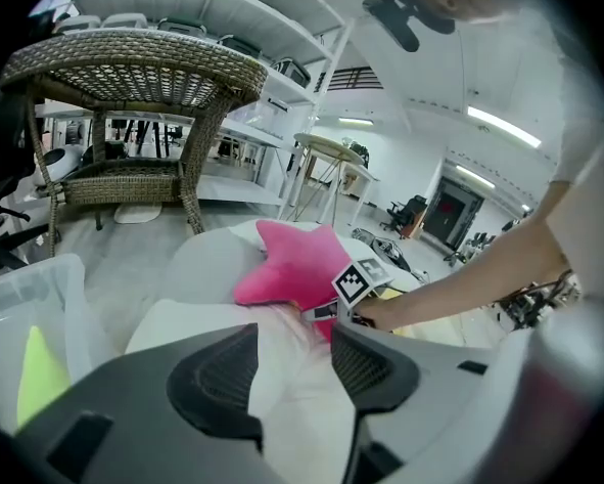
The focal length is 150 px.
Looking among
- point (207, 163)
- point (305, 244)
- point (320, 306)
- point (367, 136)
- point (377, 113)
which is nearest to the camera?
point (320, 306)

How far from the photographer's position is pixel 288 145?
1.070 m

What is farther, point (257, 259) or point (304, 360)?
point (257, 259)

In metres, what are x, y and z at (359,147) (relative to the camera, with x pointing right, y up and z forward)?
(1.553, 2.531, 3.695)

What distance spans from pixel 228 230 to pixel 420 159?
4977mm

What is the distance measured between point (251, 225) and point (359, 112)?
5.579 metres

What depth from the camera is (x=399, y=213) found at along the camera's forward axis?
330.3 cm

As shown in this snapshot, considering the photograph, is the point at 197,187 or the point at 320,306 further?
the point at 197,187

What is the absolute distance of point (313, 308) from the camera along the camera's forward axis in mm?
327

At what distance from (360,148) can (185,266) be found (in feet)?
15.111

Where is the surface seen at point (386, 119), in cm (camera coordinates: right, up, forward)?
(252.8, 362.1, 357.9)

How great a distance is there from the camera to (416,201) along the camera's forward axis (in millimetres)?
3177

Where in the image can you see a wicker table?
(133, 90)

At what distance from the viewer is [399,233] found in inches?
127.11

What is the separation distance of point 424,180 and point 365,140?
7.190ft

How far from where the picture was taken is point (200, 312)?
0.226 metres

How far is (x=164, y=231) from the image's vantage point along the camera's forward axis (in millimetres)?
660

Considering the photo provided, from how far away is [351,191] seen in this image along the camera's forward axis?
4539 millimetres
